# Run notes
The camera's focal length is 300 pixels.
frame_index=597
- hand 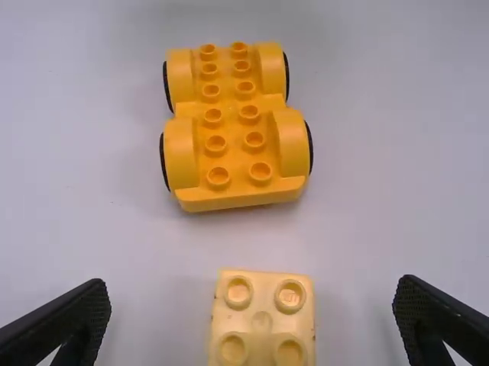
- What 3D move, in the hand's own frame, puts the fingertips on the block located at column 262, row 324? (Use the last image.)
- 0.00 metres to the right, 0.00 metres down and 0.01 metres back, relative to the hand.
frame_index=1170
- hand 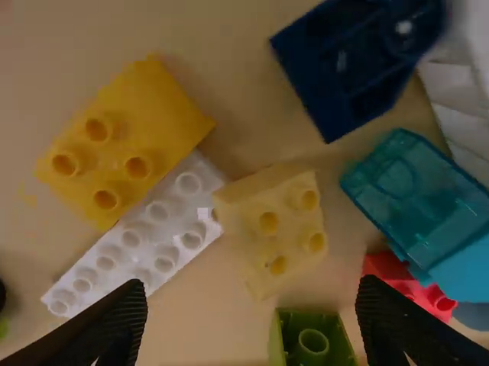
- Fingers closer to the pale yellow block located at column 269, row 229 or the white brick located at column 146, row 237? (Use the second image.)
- Should be the pale yellow block.
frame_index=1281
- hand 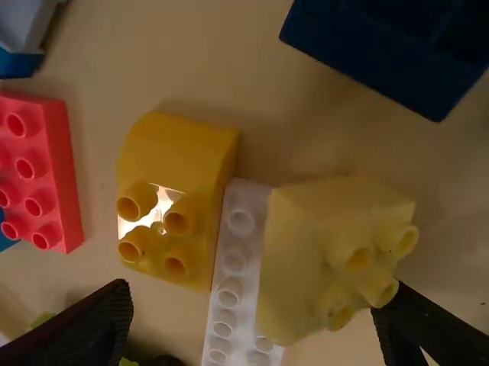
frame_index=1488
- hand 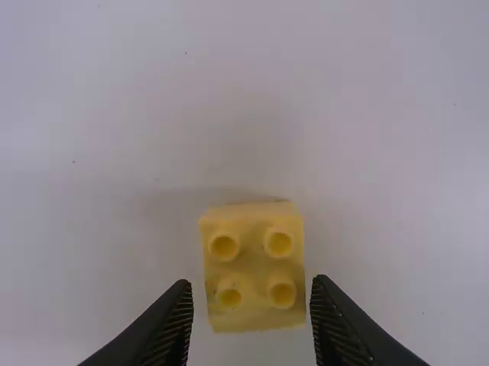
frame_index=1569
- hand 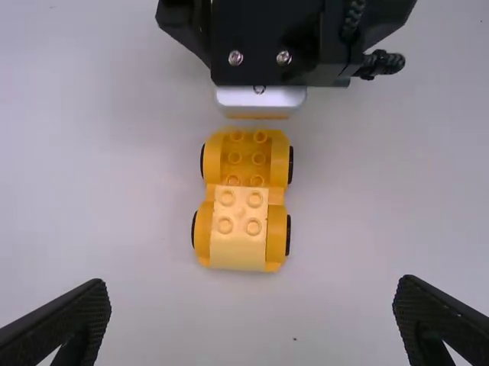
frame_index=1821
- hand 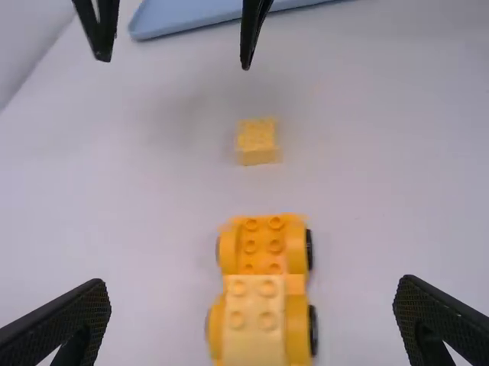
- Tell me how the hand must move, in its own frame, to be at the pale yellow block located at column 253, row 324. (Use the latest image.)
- The pale yellow block located at column 253, row 324 is 0.00 metres to the right, 0.06 metres down and 0.03 metres forward.
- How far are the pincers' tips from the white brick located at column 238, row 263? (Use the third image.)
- Roughly 0.01 metres.
